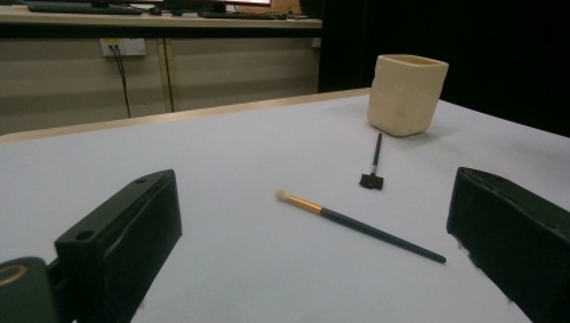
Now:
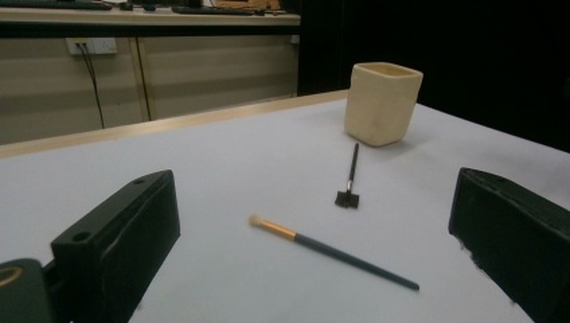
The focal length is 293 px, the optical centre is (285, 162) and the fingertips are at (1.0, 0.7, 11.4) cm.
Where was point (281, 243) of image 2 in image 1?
[307, 217]
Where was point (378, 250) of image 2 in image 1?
[403, 227]
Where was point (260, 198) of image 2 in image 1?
[285, 177]
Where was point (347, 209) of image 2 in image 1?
[371, 190]
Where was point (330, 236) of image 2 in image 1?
[355, 212]
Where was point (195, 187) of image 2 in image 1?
[220, 167]
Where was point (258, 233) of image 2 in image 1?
[285, 207]
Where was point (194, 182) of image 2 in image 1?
[218, 163]
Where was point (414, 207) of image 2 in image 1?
[439, 191]
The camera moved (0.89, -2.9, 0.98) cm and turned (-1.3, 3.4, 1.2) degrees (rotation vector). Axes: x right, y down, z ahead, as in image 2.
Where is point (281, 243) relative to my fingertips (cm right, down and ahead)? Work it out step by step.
Match in image 1: (307, 217)
Lens distortion: small
Without the rotation = (307, 217) rotated by (1.3, -3.4, -1.2) degrees = (291, 210)
Parallax in y = 210 − 243 = -33 px
Pixels from centre = 210 − 162 = 48 px
Depth = (focal length × move down − pixels from centre × move ahead) / parallax = (293 × (-2.9) − 48 × 0.98) / (-33) = (-849.7 − 47.04) / (-33) = -896.74 / (-33) = 27.2 cm
Right of the camera = (x − centre x) × depth / focal length = (281 − 285) × 27.2 / 293 = -0.4 cm
Down from the camera = (y − centre y) × depth / focal length = (243 − 162) × 27.2 / 293 = 7.5 cm
Offset = (right, down, depth) − fingertips = (-0.4, 7.5, 27.2) − (1.0, 0.7, 11.4) = (-1.4, 6.8, 15.8) cm
Between the fingers? no
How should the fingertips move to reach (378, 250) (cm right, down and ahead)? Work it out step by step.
Match in image 1: (403, 227)
Lens distortion: small
Without the rotation = (403, 227) rotated by (1.3, -3.4, -1.2) degrees = (384, 216)
Parallax in y = 216 − 250 = -34 px
Pixels from centre = 216 − 162 = 54 px
Depth = (focal length × move down − pixels from centre × move ahead) / parallax = (293 × (-2.9) − 54 × 0.98) / (-34) = (-849.7 − 52.92) / (-34) = -902.62 / (-34) = 26.5 cm
Right of the camera = (x − centre x) × depth / focal length = (378 − 285) × 26.5 / 293 = 8.4 cm
Down from the camera = (y − centre y) × depth / focal length = (250 − 162) × 26.5 / 293 = 8.0 cm
Offset = (right, down, depth) − fingertips = (8.4, 8.0, 26.5) − (1.0, 0.7, 11.4) = (7.4, 7.3, 15.1) cm
Between the fingers? no
